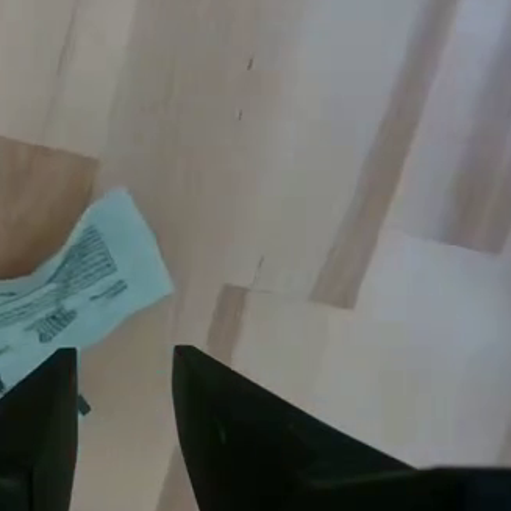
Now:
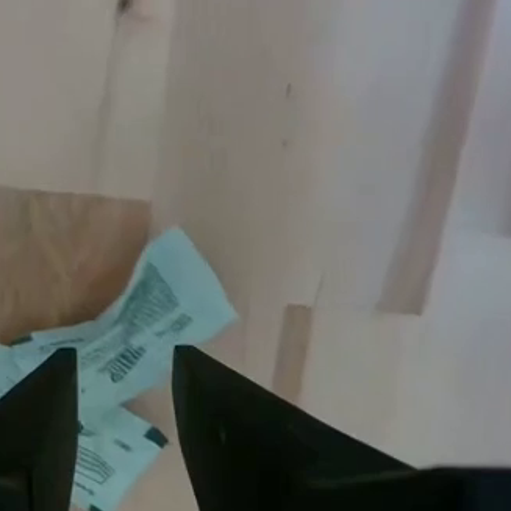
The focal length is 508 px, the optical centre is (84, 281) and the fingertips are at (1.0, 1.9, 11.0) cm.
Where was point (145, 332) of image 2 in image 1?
[79, 294]
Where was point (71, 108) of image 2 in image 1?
[27, 51]
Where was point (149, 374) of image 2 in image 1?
[78, 338]
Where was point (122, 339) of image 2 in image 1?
[54, 300]
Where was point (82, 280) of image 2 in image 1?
[18, 232]
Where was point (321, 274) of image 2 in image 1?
[259, 258]
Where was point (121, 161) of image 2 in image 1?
[74, 116]
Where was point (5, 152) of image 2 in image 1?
out of view
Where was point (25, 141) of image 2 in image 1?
out of view
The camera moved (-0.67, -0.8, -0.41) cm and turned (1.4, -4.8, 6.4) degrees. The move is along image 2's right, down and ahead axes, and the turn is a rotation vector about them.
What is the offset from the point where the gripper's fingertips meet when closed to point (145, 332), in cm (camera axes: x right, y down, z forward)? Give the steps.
Match in image 1: (79, 294)
Lens distortion: small
Without the rotation = (79, 294) rotated by (-1.4, 4.8, -6.4) degrees = (124, 305)
Disparity in y = 305 − 332 = -27 px
Pixels from centre = 305 − 281 = 24 px
Depth = (focal length × move down − pixels from centre × move ahead) / disparity = (508 × (-0.8) − 24 × (-0.41)) / (-27) = (-406.4 − (-9.84)) / (-27) = -396.56 / (-27) = 14.7 cm
Right of the camera = (x − centre x) × depth / focal length = (145 − 84) × 14.7 / 508 = 1.8 cm
Down from the camera = (y − centre y) × depth / focal length = (332 − 281) × 14.7 / 508 = 1.5 cm
Offset = (right, down, depth) − fingertips = (1.8, 1.5, 14.7) − (1.0, 1.9, 11.0) = (0.8, -0.4, 3.7) cm
Between the fingers? no
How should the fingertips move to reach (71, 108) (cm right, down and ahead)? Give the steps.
Match in image 1: (27, 51)
Lens distortion: small
Without the rotation = (27, 51) rotated by (-1.4, 4.8, -6.4) degrees = (46, 73)
Disparity in y = 73 − 108 = -35 px
Pixels from centre = 73 − 281 = -208 px
Depth = (focal length × move down − pixels from centre × move ahead) / disparity = (508 × (-0.8) − (-208) × (-0.41)) / (-35) = (-406.4 − 85.28) / (-35) = -491.68 / (-35) = 14.0 cm
Right of the camera = (x − centre x) × depth / focal length = (71 − 84) × 14.0 / 508 = -0.4 cm
Down from the camera = (y − centre y) × depth / focal length = (108 − 281) × 14.0 / 508 = -4.8 cm
Offset = (right, down, depth) − fingertips = (-0.4, -4.8, 14.0) − (1.0, 1.9, 11.0) = (-1.4, -6.7, 3.0) cm
Between the fingers? no
